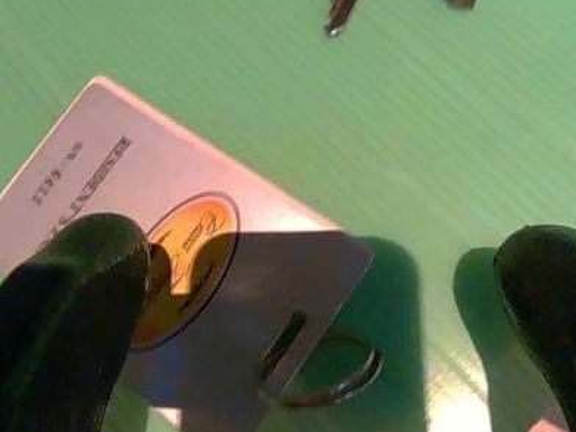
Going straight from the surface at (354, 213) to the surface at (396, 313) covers 2.3 cm.
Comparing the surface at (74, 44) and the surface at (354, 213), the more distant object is the surface at (74, 44).
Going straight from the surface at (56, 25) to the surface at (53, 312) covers 11.6 cm.
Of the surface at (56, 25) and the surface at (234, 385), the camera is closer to the surface at (234, 385).
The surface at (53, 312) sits 7.0 cm from the camera.
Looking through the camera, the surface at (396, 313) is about 12.1 cm away.
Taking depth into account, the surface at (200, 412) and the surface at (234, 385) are 0.8 cm apart.
